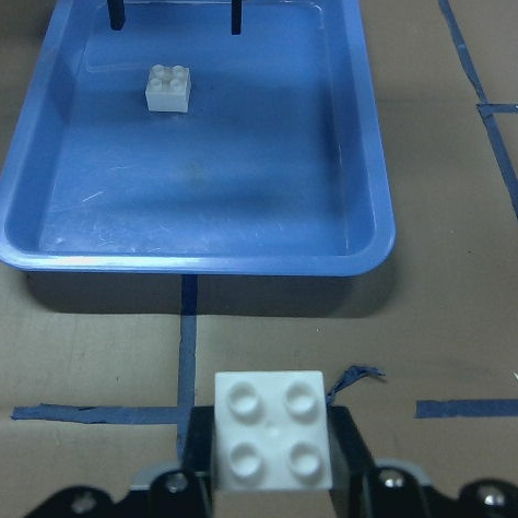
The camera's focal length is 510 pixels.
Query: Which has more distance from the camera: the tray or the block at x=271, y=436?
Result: tray
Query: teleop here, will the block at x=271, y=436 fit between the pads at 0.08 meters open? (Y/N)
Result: Y
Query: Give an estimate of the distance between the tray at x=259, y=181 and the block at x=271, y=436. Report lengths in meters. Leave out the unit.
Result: 0.263
